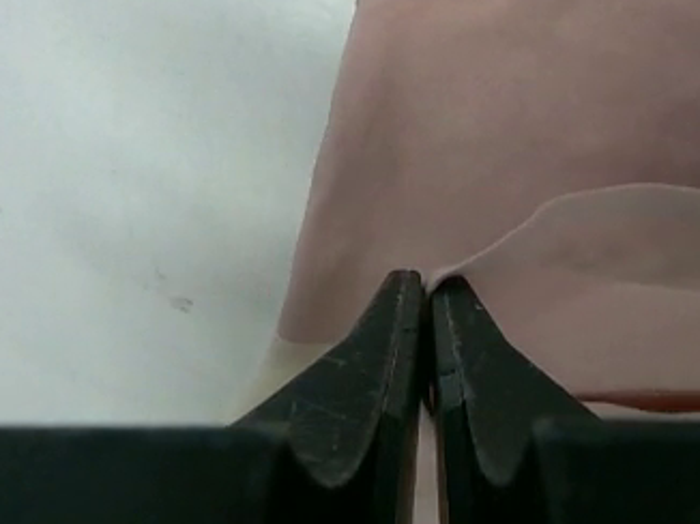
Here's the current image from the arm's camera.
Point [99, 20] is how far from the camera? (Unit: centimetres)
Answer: 26.6 cm
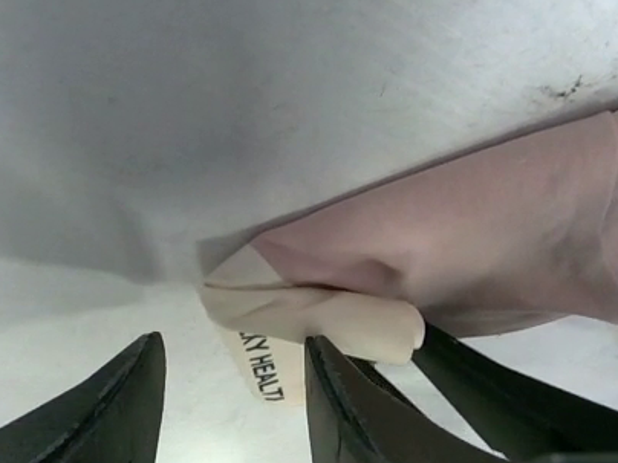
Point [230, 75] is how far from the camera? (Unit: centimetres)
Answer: 11.2 cm
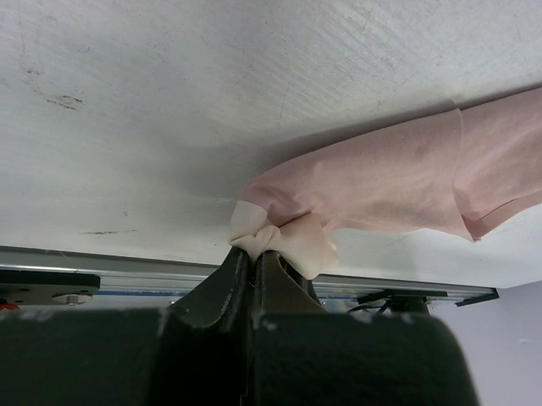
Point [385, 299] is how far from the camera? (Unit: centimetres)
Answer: 53.8 cm
